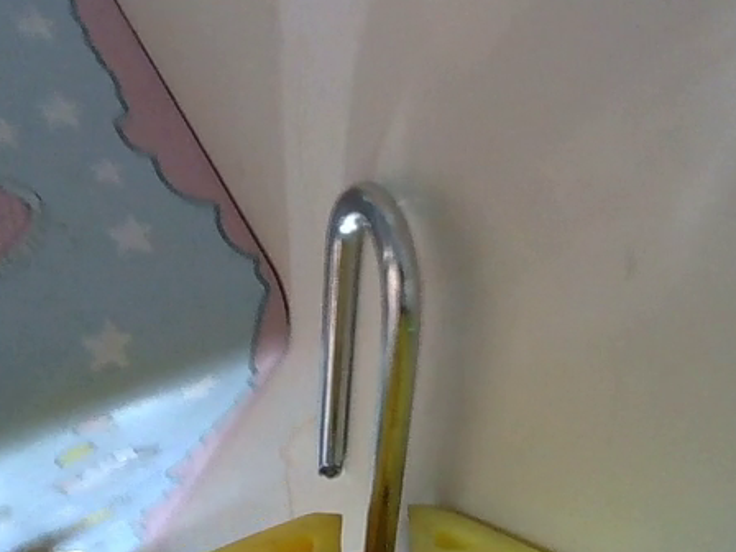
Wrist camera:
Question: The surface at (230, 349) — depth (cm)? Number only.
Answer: 10.0

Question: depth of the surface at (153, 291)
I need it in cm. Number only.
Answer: 9.8

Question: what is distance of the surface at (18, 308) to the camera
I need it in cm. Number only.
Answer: 8.9

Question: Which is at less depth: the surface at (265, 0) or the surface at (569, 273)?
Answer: surface at (569, 273)

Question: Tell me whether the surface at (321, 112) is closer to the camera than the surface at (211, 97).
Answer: Yes.

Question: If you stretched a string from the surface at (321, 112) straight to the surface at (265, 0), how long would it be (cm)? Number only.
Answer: 1.9

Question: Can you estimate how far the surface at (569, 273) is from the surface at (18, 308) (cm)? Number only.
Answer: 7.3

